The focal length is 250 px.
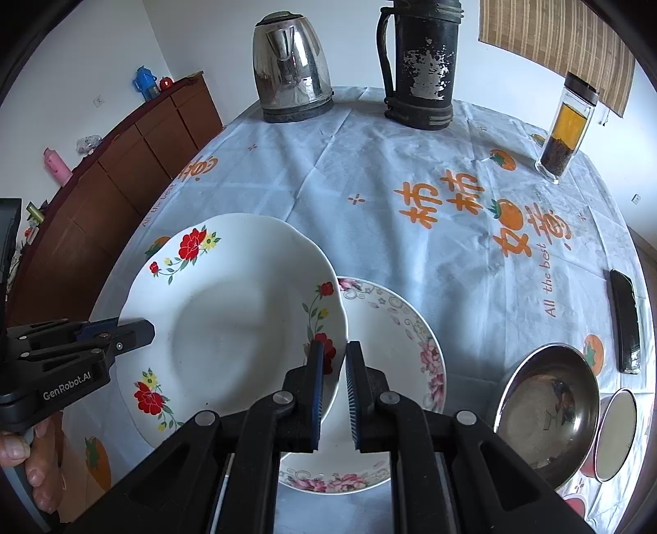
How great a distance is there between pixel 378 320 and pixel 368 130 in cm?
36.1

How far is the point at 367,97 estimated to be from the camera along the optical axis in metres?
0.478

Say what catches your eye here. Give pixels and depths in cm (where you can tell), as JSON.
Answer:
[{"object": "steel kettle", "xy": [291, 69], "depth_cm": 35.5}, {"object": "steel bowl", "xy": [550, 407]}, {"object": "wooden sideboard", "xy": [123, 164]}, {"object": "black phone", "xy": [624, 321]}, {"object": "dark thermos jug", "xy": [419, 66]}, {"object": "small white bowl", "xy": [615, 435]}]

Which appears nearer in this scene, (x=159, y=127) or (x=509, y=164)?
(x=509, y=164)

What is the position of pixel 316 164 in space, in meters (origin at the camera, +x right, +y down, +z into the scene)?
(-0.023, -0.180, 0.354)

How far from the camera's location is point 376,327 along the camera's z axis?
0.203 m

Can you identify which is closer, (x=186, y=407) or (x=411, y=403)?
(x=411, y=403)

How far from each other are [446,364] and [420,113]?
1.355 feet

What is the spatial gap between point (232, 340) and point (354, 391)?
0.111m

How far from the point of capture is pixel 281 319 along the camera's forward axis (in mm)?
164

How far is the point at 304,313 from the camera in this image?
15.3 centimetres

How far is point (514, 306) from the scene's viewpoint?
219 mm

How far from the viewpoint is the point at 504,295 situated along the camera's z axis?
22.6 centimetres

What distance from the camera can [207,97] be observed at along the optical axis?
1.660m

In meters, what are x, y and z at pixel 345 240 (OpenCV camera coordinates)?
(0.016, -0.048, 0.280)

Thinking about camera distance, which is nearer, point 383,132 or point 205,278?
point 205,278

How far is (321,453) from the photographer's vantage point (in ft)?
0.572

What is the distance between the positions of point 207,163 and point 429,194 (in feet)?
1.323
